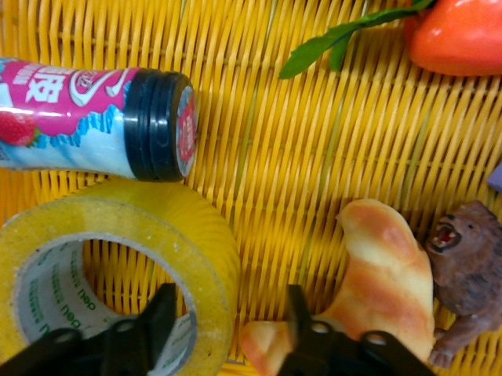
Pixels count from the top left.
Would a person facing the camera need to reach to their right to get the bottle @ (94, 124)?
yes

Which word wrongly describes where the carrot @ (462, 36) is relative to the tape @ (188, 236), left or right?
left

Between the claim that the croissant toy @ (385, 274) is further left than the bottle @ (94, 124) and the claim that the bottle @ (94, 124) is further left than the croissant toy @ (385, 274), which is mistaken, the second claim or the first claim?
the first claim

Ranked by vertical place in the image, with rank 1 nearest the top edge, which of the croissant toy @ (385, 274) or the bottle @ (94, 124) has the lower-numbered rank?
the bottle

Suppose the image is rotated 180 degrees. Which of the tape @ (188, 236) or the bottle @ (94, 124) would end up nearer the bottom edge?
the bottle

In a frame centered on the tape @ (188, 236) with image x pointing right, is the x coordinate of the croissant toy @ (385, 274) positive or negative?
positive

